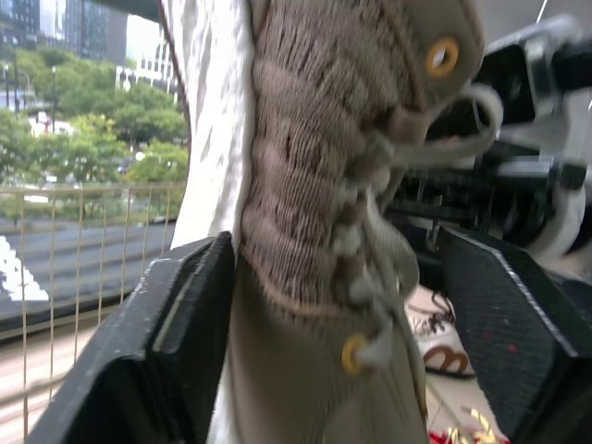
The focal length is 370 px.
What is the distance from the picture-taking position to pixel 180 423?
0.208ft

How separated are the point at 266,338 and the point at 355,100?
5.7cm

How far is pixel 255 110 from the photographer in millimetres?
89

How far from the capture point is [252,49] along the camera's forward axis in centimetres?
8.8

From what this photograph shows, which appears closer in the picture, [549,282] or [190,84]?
[549,282]

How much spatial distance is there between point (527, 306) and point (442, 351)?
438 mm

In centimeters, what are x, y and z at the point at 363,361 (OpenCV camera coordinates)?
(1.5, 3.3, 8.6)

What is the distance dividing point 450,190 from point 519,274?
0.076 m

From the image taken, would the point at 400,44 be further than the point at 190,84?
No

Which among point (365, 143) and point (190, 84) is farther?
point (190, 84)

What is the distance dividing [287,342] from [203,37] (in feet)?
0.299

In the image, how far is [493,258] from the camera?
7.6cm

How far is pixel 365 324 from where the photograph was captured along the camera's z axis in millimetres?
86

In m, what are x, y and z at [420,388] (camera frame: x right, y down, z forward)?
(0.034, 0.048, 0.103)

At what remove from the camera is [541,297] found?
0.065 m

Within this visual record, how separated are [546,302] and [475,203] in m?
0.086

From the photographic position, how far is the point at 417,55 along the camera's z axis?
7.7cm

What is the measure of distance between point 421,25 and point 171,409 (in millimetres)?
87

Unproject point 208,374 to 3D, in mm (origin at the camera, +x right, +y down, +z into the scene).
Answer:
(-18, 30, 72)

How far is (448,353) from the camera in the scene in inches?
17.93

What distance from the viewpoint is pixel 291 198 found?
0.080 meters
